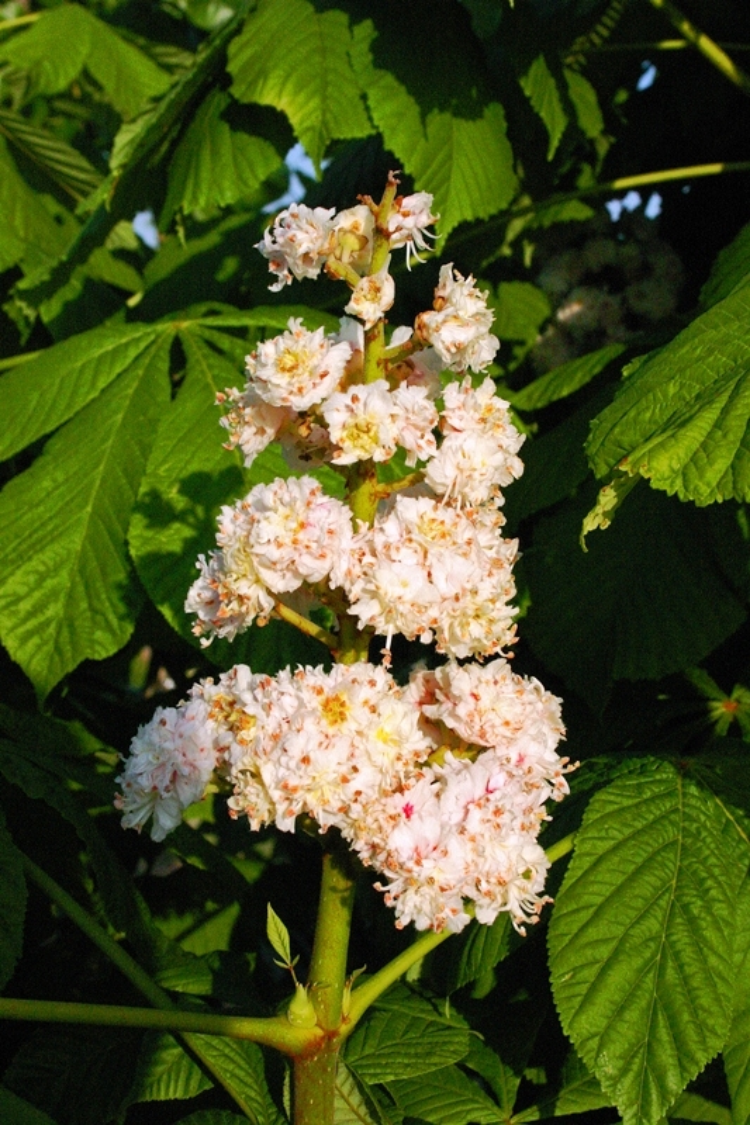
**How far should the jaws open to grab the dark green leaf seen at (x=631, y=591)? (in m)**
0.075 metres

**Is it the green leaflet seen at (x=439, y=138) or the cluster of buds seen at (x=383, y=581) that's closer to the camera?**
The cluster of buds

**Check the length of the cluster of buds seen at (x=383, y=581). (in m)**
0.176 metres

**How far is the sunlit green leaf seen at (x=545, y=100) from me, looking through this camera? (in m)**
0.656 metres

**Depth reading at the dark green leaf seen at (x=631, y=591)? (in m)**
0.620 metres

